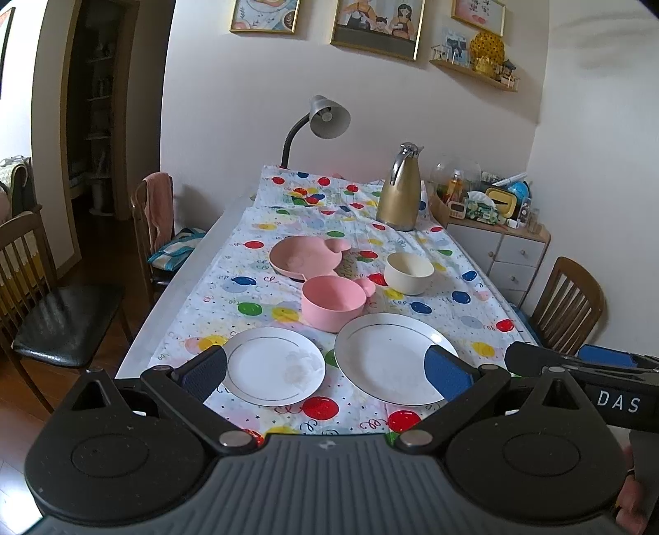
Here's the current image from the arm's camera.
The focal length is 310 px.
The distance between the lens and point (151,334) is 43.6 cm.
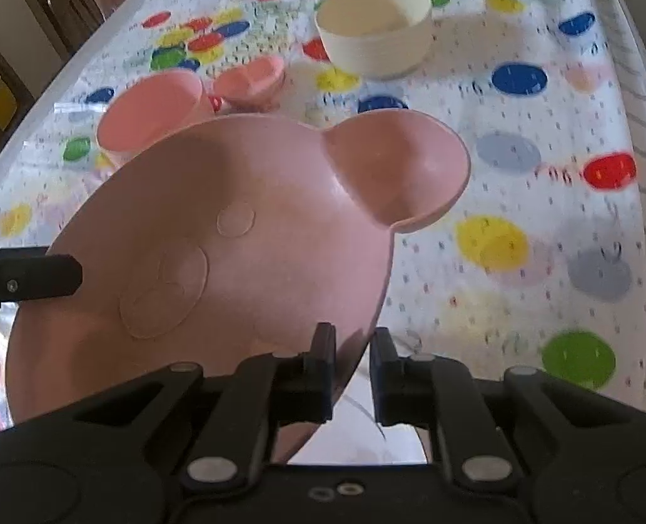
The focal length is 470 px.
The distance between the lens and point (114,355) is 18.4 cm.
